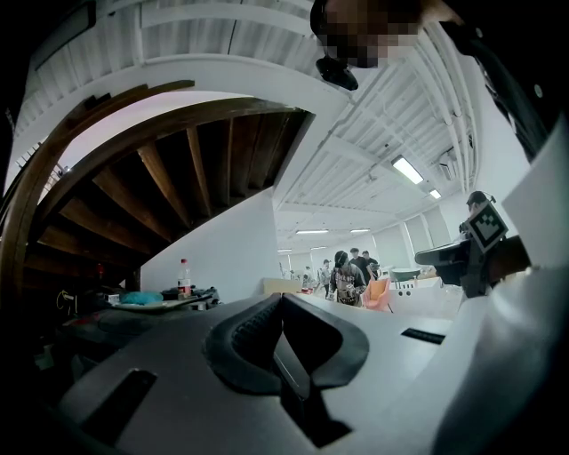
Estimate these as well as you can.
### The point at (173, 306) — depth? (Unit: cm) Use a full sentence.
The distance between the lens and the point at (173, 306) is 36.5 cm.

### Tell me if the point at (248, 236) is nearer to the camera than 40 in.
no

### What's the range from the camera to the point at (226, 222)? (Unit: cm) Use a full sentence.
The point at (226, 222) appears at a camera distance of 165.1 cm.

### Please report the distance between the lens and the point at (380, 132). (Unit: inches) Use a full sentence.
The camera is separated from the point at (380, 132) by 51.4 in.

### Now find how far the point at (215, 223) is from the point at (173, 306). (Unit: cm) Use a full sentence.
The segment joining the point at (173, 306) and the point at (215, 223) has a length of 133.9 cm.

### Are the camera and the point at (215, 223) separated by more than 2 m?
no

